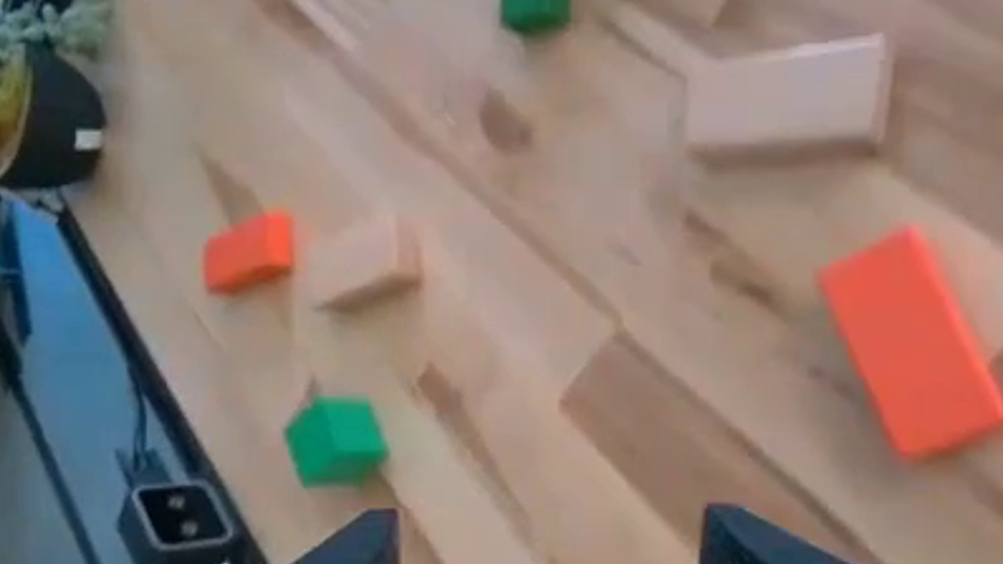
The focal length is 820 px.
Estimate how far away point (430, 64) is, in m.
0.375
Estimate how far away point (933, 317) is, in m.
0.225
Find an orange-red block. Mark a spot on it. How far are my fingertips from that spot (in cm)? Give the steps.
Where the fingertips would meet: at (560, 541), depth ≈ 10.9 cm
Orange-red block: at (905, 332), depth ≈ 22.9 cm
Forward = object depth - fingertip depth = 22.9 - 10.9 = 12.0 cm
Right of the fingertips ≈ 10.9 cm
Down from the fingertips ≈ -3.8 cm
Total distance = sqrt(forward^2 + right^2 + down^2) = sqrt(12.0^2 + 10.9^2 + (-3.8)^2) = 16.7 cm
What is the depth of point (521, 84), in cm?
34.0
